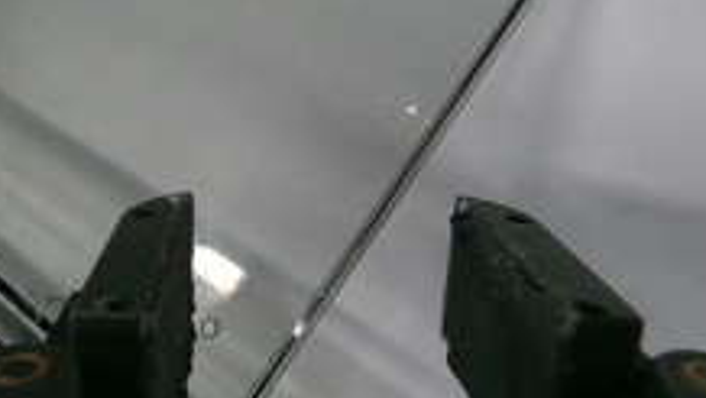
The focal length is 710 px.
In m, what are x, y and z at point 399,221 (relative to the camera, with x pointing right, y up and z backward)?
(0.008, -0.004, -0.134)

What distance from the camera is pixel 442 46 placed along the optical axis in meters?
0.136

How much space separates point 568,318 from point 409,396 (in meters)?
0.068

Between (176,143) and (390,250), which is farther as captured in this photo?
(176,143)

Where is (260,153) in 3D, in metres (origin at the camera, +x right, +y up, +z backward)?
(-0.020, 0.010, -0.149)

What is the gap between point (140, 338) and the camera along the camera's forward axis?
6.6 centimetres

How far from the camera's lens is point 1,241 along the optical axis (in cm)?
17.6

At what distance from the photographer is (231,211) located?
15.0 cm

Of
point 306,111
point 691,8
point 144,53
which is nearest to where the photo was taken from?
point 691,8

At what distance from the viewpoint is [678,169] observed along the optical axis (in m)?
0.118

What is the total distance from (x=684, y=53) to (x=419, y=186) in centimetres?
4.7

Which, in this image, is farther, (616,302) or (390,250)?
(390,250)

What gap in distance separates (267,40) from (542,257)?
9.3 cm

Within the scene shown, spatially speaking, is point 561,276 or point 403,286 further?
point 403,286

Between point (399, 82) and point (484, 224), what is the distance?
0.059m

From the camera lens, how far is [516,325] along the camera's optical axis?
7.5 centimetres

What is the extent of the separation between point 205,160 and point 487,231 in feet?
0.281

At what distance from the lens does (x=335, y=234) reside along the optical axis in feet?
0.457

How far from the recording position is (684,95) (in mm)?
119

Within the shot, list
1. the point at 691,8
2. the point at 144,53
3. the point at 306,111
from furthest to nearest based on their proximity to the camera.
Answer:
the point at 144,53 → the point at 306,111 → the point at 691,8

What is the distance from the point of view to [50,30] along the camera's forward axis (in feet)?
0.594

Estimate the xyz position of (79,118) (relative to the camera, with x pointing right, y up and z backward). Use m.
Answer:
(-0.070, 0.021, -0.172)
